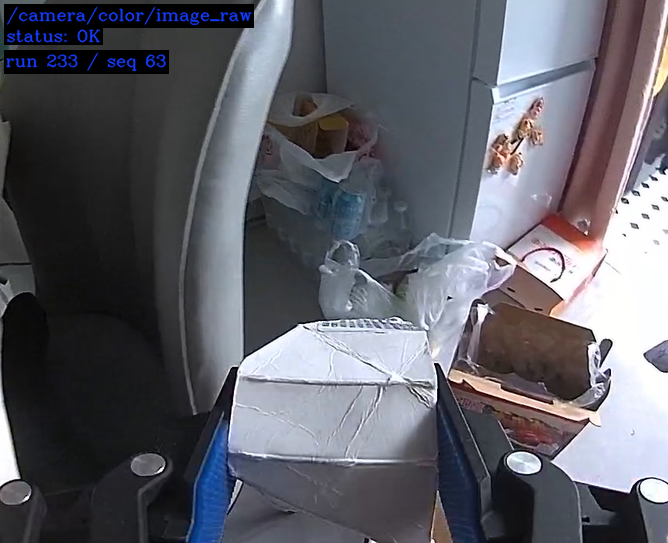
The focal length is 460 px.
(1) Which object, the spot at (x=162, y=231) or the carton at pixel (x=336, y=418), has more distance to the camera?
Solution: the spot at (x=162, y=231)
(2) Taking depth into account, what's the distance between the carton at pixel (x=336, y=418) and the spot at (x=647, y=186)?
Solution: 193.1 cm
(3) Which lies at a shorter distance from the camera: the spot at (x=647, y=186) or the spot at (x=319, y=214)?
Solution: the spot at (x=319, y=214)
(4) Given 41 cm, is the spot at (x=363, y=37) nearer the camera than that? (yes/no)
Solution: no
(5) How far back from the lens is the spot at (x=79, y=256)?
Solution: 52.3 cm
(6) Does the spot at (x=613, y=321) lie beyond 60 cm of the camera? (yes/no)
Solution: yes
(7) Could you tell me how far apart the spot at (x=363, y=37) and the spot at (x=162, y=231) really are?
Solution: 89.6 cm
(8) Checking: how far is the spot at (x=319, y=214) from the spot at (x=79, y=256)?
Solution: 59.1 cm
